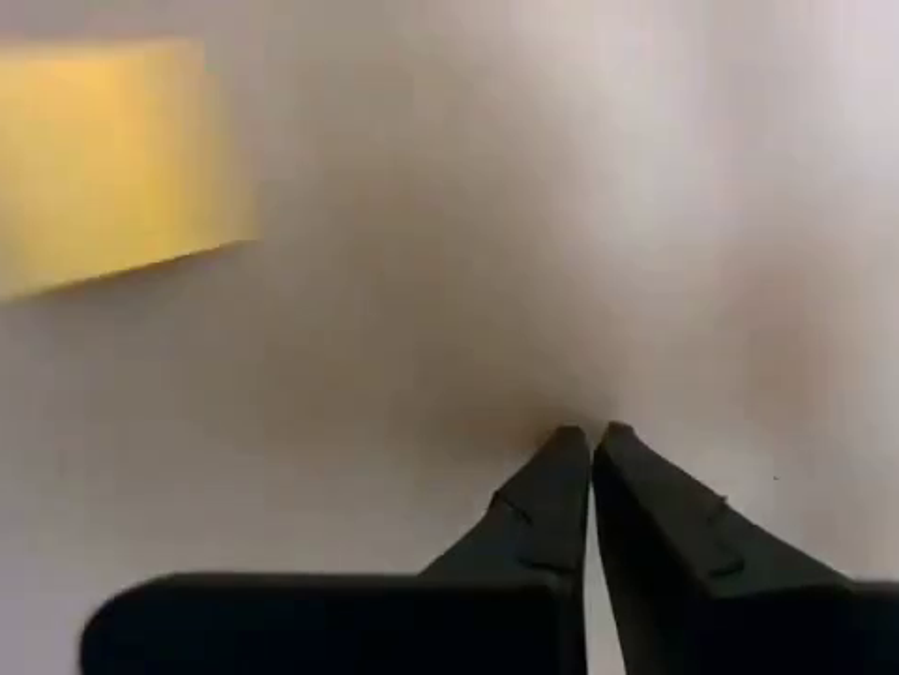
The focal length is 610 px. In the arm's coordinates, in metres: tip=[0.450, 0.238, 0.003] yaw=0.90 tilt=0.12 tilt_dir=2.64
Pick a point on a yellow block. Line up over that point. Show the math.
Yellow block: at (98, 167)
Spot straight below the gripper: (593, 443)
Error right in the image ≈ -0.073 m
Error up in the image ≈ 0.047 m
Image right, in the arm's axes = (cos(yaw), sin(yaw)) = (cos(0.90), sin(0.90)) = (0.622, 0.783)
Image up, in the arm's axes = (-sin(yaw), cos(yaw)) = (-0.783, 0.622)
Move = error right × image right + error up × image up = -0.073 × (0.622, 0.783) + 0.047 × (-0.783, 0.622) = (-0.082, -0.028) m
New position = tip + move = (0.450, 0.238) + (-0.082, -0.028) = (0.368, 0.210) m
Distance to move = √((-0.082)² + (-0.028)²) = 0.087 m
Lined up before moving (within 0.02 m)? 0.087 ≥ 0.02, so no
